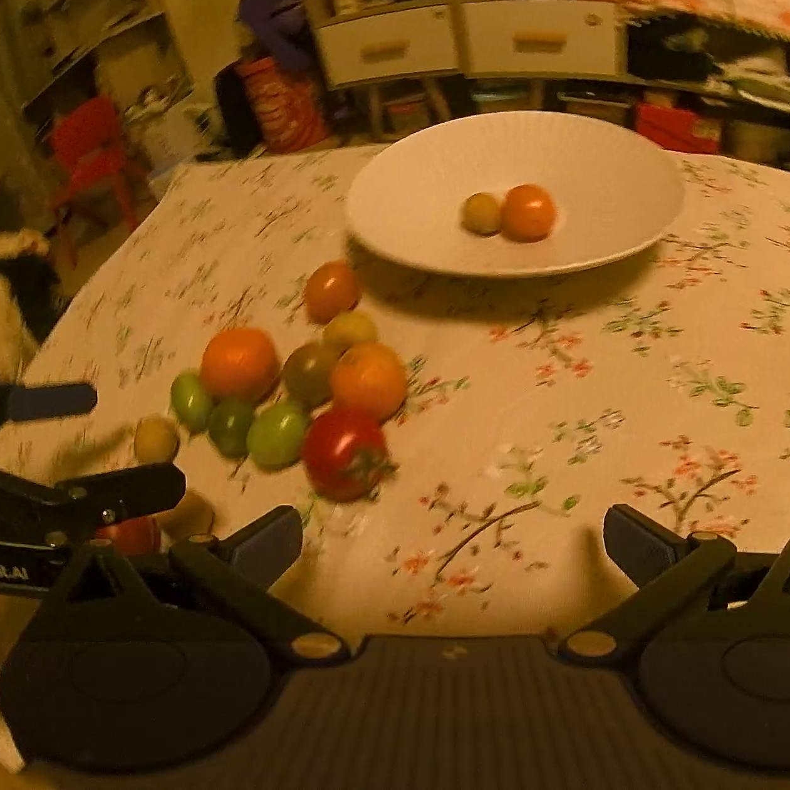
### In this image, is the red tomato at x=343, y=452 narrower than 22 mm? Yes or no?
No.

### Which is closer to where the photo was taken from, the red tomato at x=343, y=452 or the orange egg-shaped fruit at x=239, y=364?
The red tomato is the nearer one.

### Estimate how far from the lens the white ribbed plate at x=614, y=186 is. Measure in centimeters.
Maybe 26.7 cm.

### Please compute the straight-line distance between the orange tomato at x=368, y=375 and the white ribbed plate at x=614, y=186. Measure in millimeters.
The distance is about 203 mm.

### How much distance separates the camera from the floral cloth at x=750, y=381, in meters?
I'd estimate 0.187 m.

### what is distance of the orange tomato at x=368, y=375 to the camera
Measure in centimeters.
The camera is 19.7 cm from the orange tomato at x=368, y=375.

